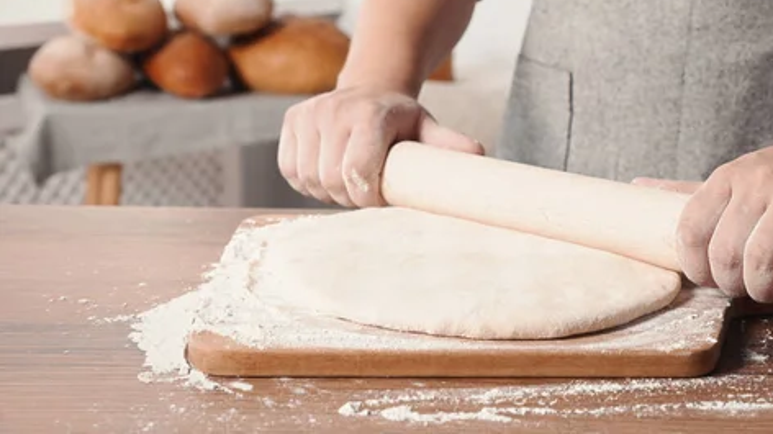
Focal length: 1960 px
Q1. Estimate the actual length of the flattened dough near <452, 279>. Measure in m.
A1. At its longest, the flattened dough near <452, 279> measures roughly 0.29 meters.

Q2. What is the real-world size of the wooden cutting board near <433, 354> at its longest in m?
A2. The actual length of the wooden cutting board near <433, 354> is close to 0.37 meters.

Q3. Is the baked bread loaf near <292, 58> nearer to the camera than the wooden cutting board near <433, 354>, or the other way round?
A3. Of the wooden cutting board near <433, 354> and the baked bread loaf near <292, 58>, the one in front from the camera's view is the wooden cutting board.

